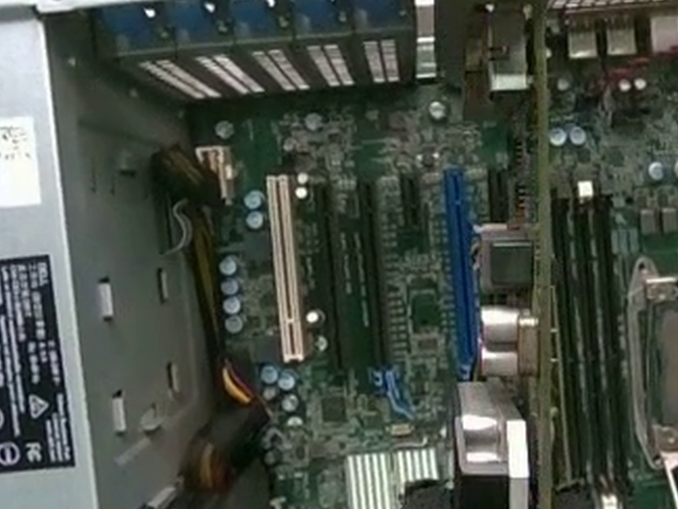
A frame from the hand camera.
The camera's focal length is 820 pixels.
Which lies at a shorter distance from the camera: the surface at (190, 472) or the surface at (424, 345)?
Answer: surface at (190, 472)
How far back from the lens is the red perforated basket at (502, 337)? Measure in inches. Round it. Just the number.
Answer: Not visible.
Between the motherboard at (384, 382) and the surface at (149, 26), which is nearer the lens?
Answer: surface at (149, 26)
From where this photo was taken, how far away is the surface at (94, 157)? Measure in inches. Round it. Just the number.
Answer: 11
